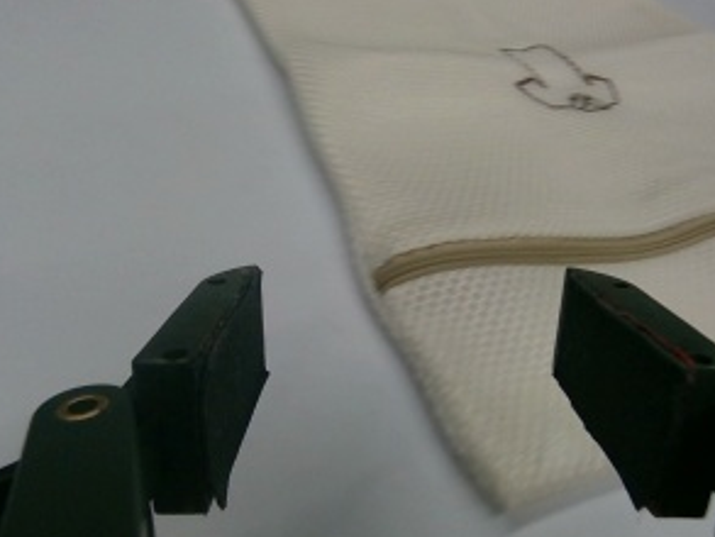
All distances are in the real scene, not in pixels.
- Report the point-to-point distance between the point at <611, 328> and the point at <625, 113>.
- 22.9cm
- Report the point-to-point distance between the point at <577, 467> and the point at <245, 526>.
- 8.9cm
- Report the point-to-point distance between the point at <455, 320> and the point at <340, 272>.
- 4.2cm
- Could you estimate how far the point at <455, 320> is from the camera?
- 17.0cm
